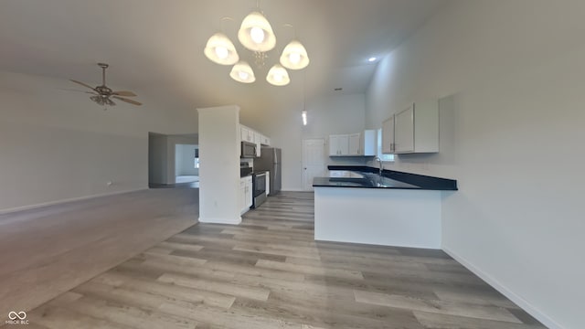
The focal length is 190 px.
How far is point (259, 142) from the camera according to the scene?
5.50m

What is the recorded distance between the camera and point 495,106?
1.80 meters

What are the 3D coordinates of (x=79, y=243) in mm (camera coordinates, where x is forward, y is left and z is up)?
(2848, 3183, -1179)

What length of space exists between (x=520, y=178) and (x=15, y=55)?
7707 millimetres

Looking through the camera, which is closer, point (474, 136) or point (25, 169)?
point (474, 136)

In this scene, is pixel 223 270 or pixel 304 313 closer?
pixel 304 313

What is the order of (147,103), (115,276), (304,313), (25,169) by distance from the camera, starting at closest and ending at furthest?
(304,313), (115,276), (25,169), (147,103)

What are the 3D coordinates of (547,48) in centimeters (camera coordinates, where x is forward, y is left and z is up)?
(138, -185, 84)

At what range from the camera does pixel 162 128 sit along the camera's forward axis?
314 inches

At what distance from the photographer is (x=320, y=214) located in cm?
294

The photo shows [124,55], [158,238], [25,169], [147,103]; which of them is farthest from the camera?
[147,103]

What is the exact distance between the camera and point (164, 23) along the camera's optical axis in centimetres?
283

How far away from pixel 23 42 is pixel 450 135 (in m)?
6.75

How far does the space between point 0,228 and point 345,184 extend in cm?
618

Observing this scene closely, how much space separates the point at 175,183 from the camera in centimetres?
962

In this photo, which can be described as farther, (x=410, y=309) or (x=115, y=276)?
(x=115, y=276)

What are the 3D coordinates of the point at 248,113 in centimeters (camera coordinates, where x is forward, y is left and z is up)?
(715, 166, 190)

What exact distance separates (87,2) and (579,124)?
493cm

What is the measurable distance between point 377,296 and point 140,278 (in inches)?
93.1

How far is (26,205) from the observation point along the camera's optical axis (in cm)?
475

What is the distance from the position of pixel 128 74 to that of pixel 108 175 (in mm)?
3901

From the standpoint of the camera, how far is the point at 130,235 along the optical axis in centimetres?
315

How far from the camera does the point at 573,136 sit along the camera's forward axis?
4.11 ft
